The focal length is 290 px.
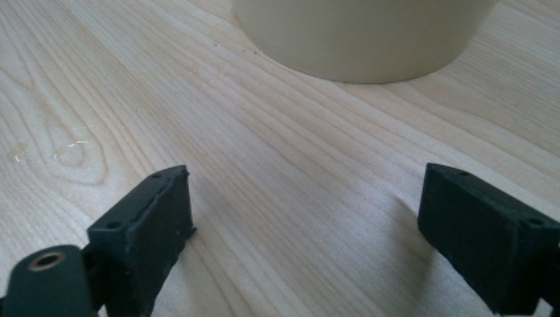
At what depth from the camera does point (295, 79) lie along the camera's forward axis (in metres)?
0.135

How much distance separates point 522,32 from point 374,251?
0.485 ft

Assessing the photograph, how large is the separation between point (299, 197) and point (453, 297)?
5.9 centimetres

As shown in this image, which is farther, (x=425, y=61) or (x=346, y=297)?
(x=425, y=61)

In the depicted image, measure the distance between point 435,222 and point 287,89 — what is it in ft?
0.270

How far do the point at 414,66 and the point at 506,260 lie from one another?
93 mm

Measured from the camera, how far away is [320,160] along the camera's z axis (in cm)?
11.4

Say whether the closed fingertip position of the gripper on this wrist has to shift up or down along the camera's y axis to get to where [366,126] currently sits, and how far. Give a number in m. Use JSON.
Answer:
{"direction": "up", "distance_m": 0.020}

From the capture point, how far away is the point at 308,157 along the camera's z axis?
11.5 centimetres

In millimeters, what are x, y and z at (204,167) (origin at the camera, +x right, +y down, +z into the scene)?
(-30, 3, 113)

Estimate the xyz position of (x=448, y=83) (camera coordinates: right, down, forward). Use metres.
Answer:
(0.079, -0.035, 0.134)

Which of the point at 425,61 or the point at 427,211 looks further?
the point at 425,61

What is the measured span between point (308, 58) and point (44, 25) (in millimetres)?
145

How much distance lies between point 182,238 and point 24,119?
3.89 inches

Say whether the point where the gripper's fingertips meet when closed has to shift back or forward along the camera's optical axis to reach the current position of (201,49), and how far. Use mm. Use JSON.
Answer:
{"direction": "forward", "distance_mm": 33}

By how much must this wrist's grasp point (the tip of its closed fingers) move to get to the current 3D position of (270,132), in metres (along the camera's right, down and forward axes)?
(-0.013, -0.017, 0.009)

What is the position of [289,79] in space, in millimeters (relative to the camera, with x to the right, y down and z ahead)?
(5, -37, 135)

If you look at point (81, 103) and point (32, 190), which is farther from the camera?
point (81, 103)

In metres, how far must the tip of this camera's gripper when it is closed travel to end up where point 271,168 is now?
0.012

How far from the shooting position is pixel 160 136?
12.0 centimetres

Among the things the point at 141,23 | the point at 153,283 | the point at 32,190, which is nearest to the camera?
the point at 153,283

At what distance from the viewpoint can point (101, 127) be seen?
4.80 inches

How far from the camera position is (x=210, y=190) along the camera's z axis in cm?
10.8

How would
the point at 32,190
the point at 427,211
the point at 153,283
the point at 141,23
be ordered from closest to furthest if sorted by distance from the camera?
the point at 153,283
the point at 427,211
the point at 32,190
the point at 141,23

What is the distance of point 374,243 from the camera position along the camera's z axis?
98 millimetres

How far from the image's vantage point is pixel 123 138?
120 millimetres

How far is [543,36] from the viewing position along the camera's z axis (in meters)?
0.149
